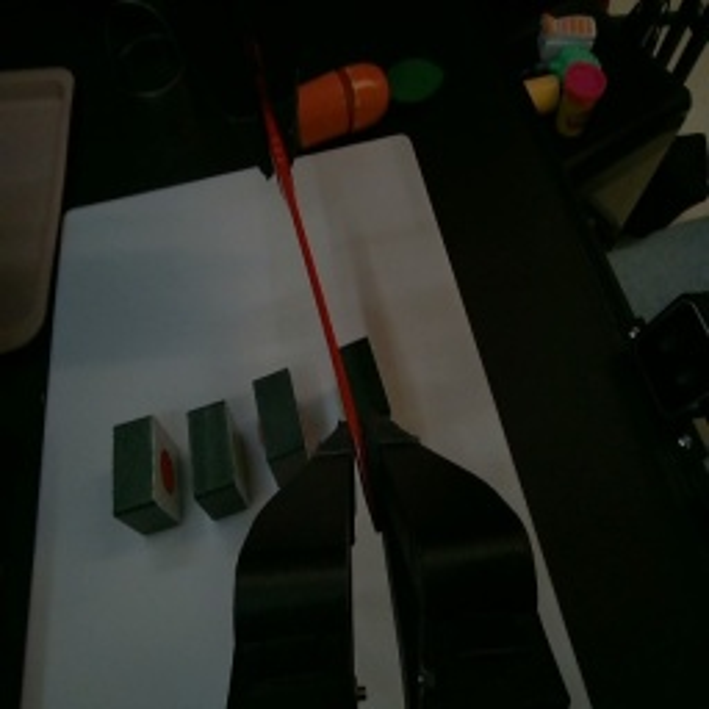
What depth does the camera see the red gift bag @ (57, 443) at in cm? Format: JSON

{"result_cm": null}

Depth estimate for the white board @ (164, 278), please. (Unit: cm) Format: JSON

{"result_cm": 29.5}

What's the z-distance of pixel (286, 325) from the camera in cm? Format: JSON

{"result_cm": 27.7}

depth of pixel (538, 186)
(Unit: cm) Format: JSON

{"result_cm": 32.1}

